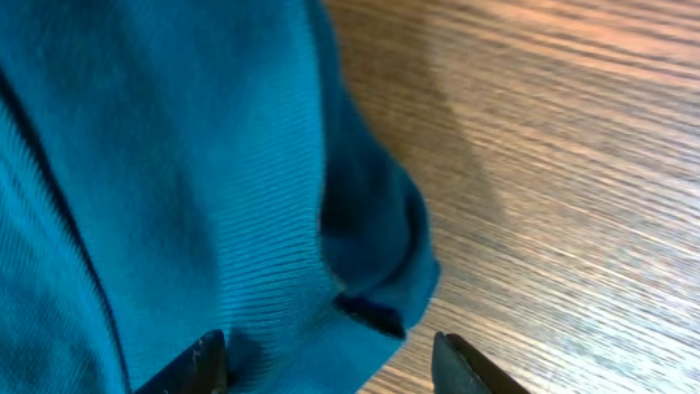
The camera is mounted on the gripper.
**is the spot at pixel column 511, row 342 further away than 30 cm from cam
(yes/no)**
no

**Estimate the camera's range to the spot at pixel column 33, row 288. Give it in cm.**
14.0 cm

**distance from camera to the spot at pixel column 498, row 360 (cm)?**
14.8 cm

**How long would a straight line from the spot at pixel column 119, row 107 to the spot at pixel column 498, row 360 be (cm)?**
14.8 cm

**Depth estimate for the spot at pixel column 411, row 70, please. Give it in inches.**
5.0 in

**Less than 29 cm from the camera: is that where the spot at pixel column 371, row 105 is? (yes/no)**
yes

